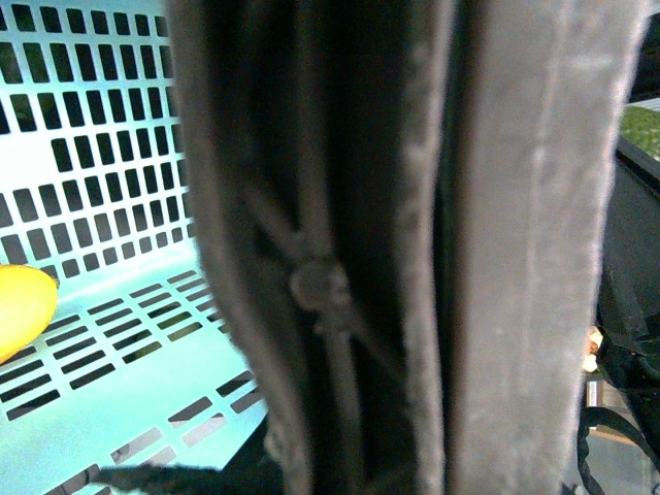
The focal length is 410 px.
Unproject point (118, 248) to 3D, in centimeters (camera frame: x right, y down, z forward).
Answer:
(-15.7, -0.4, 30.5)

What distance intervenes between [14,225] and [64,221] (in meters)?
0.027

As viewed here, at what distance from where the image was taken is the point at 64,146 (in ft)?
0.843

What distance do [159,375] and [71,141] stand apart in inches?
6.21

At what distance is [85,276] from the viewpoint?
0.960ft

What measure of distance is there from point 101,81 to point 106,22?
0.117 feet

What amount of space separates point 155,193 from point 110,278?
0.072m

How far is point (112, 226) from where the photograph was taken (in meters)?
0.299

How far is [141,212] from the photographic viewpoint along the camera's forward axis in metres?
0.312

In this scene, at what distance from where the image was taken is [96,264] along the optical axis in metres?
0.296

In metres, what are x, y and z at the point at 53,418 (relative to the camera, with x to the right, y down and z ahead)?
(-0.152, 0.090, 0.224)

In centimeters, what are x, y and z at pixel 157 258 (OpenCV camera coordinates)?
(-13.9, 0.4, 33.1)

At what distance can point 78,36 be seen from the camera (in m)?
0.245

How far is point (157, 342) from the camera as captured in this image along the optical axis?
276 millimetres

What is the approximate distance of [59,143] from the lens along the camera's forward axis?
255mm

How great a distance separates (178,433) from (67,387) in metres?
0.077

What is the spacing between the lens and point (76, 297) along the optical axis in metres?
0.291

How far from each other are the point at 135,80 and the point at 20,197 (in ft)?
0.342
